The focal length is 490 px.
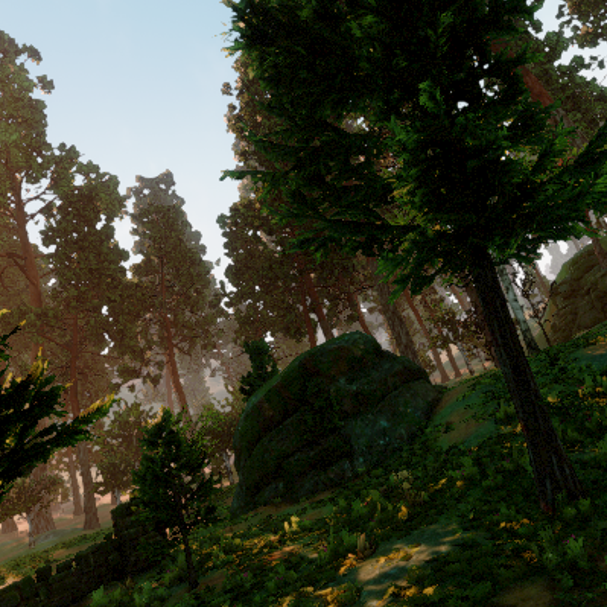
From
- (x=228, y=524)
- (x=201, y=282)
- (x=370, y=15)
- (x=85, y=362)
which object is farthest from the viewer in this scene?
(x=85, y=362)

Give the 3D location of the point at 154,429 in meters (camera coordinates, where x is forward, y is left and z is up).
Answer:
(11.33, 3.14, -2.69)

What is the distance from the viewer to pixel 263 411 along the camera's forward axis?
18.8 meters

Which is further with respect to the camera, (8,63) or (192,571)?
(8,63)

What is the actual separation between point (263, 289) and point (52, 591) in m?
33.7

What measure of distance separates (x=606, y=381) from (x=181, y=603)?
10.4 metres

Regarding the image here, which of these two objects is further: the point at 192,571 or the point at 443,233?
the point at 192,571

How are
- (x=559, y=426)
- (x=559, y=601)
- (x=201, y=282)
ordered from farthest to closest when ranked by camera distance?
(x=201, y=282) > (x=559, y=426) > (x=559, y=601)

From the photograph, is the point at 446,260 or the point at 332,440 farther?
the point at 332,440

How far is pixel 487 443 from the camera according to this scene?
11.7 m

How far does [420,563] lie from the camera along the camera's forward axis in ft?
21.8

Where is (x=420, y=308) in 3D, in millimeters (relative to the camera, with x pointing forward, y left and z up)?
(77360, -19302, -566)

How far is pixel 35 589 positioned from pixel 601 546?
44.3 feet

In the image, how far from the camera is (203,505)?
2882cm

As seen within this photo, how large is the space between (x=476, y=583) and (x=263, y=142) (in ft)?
24.5

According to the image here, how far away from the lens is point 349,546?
27.2 ft

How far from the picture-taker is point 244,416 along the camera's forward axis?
19.3 metres

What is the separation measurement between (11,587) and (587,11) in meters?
54.7

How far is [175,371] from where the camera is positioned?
160ft

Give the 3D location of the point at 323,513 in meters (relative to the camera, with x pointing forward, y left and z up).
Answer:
(13.66, -0.64, -5.63)

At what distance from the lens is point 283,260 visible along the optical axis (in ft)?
132

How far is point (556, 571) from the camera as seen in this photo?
5.04 meters

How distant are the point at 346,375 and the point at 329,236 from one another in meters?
9.27
